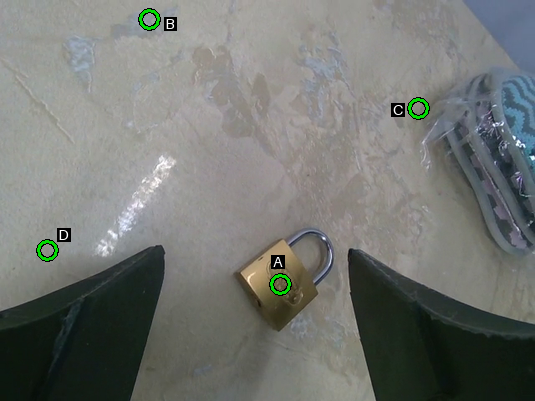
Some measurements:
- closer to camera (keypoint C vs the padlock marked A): the padlock marked A
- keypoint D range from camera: 13.4 cm
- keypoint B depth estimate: 17.6 cm
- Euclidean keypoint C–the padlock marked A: 19.9 cm
